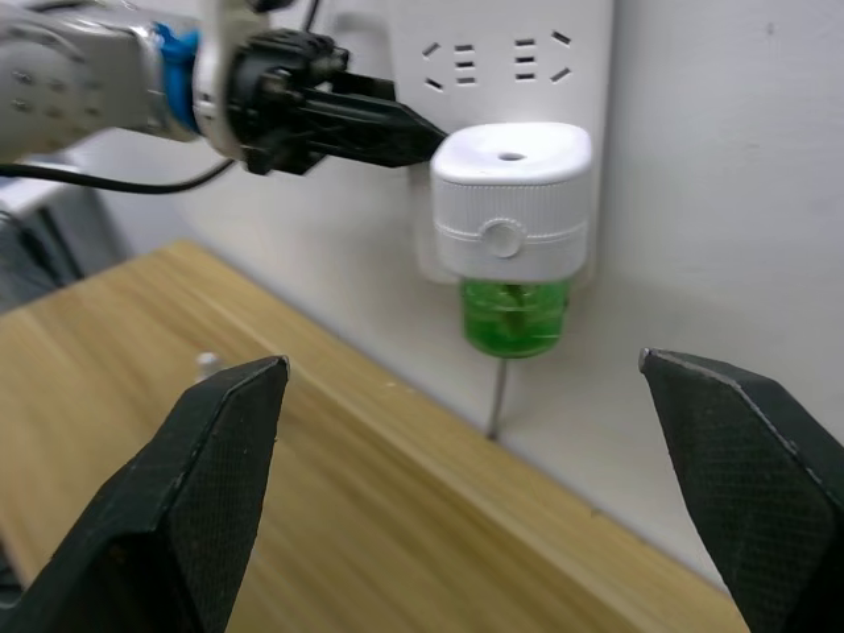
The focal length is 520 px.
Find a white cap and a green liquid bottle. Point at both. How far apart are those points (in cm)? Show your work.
White cap: at (511, 181), depth ≈ 16.7 cm
Green liquid bottle: at (529, 323), depth ≈ 21.4 cm
Offset in the image plane ≈ 4.9 cm
Depth offset = 21.4 - 16.7 = 4.7 cm
Distance = √(offset in the image plane² + depth offset²) = √(4.9² + 4.7²) = 6.8 cm
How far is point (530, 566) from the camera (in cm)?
35.6
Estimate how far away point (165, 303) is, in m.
0.599
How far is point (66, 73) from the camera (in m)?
0.218
